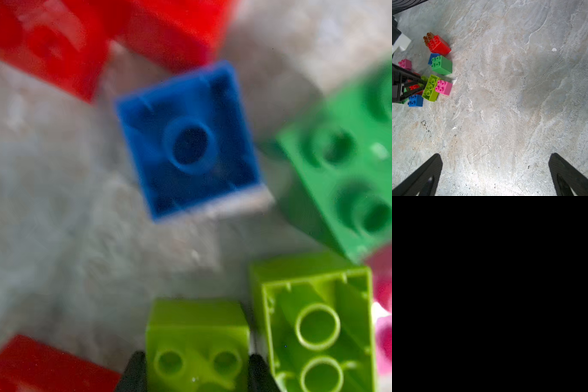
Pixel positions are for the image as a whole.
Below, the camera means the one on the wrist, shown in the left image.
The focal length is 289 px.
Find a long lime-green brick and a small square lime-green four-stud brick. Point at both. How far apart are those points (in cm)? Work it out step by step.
Long lime-green brick: pixel (317, 355), depth ≈ 9.3 cm
Small square lime-green four-stud brick: pixel (194, 387), depth ≈ 8.8 cm
Gap in the image plane ≈ 4.0 cm
Depth gap = 9.3 − 8.8 = 0.5 cm
Straight-line distance = √(gap in the image plane² + depth gap²) = √(4.0² + 0.5²) = 4.0 cm
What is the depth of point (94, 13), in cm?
7.6
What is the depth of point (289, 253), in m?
0.105
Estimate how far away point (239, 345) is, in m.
0.088
